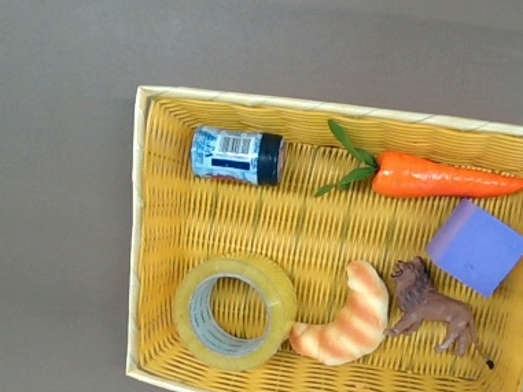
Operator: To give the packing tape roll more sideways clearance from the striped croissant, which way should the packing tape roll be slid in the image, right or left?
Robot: left
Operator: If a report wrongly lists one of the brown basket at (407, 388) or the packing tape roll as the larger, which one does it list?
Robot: the packing tape roll
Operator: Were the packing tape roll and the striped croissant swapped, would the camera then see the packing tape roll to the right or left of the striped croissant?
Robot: right
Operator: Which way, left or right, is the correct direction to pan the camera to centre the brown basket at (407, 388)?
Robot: right
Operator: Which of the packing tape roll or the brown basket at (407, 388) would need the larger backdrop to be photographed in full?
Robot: the brown basket
